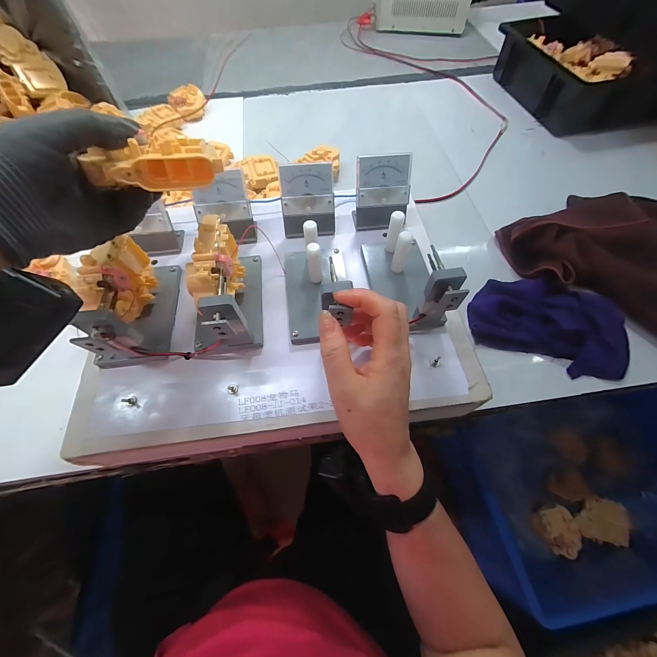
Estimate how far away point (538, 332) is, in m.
0.36
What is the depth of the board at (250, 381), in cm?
29.8
